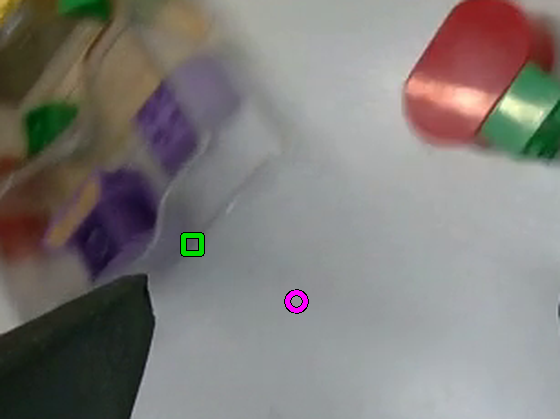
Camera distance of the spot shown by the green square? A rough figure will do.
I'd say 40 cm.
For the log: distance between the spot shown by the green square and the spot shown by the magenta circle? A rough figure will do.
Roughly 7 cm in a straight line.
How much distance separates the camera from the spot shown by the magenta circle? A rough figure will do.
The depth is 36 cm.
